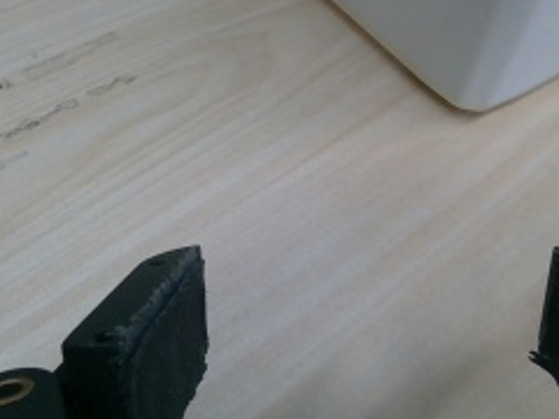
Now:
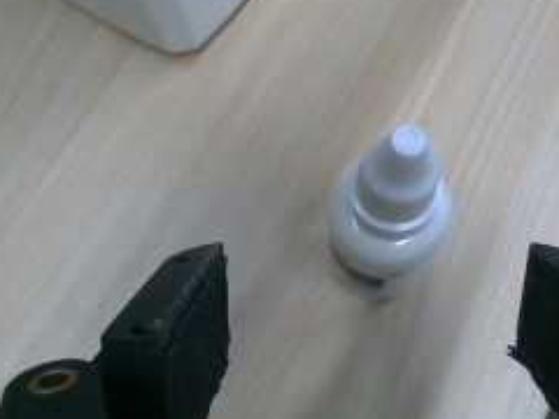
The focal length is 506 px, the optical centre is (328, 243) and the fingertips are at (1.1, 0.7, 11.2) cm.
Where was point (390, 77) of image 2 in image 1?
out of view
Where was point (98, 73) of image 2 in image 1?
[376, 101]
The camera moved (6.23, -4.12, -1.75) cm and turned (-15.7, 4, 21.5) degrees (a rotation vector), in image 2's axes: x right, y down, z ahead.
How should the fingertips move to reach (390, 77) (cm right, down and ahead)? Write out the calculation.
Match in image 1: out of view, so can't triangulate
Estimated depth ~ 18.9 cm
Right of the camera = (x - centre x) * depth / focal length = (390 - 328) * 18.9 / 506 = 2.3 cm
Down from the camera = (y - centre y) * depth / focal length = (77 - 243) * 18.9 / 506 = -6.2 cm
Offset = (right, down, depth) - fingertips = (2.3, -6.2, 18.9) - (1.1, 0.7, 11.2) = (1.2, -6.9, 7.7) cm
Would closing now pinch that exact spot? no
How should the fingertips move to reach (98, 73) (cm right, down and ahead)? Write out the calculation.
Match in image 1: (376, 101)
Lens distortion: small
Corrected for the turn = (376, 101) rotated by (15.7, -4, -21.5) degrees = (254, -64)
Shift in x = 254 - 98 = 156 px
Pixels from centre = 254 - 328 = -74 px
Depth = (focal length * move right - pixels from centre * move ahead) / shift = (506 * 6.23 - (-74) * (-1.75)) / 156 = (3152.38 - 129.5) / 156 = 3022.88 / 156 = 19.4 cm
Right of the camera = (x - centre x) * depth / focal length = (98 - 328) * 19.4 / 506 = -8.8 cm
Down from the camera = (y - centre y) * depth / focal length = (73 - 243) * 19.4 / 506 = -6.5 cm
Offset = (right, down, depth) - fingertips = (-8.8, -6.5, 19.4) - (1.1, 0.7, 11.2) = (-9.9, -7.2, 8.2) cm
Would closing now pinch that exact spot? no
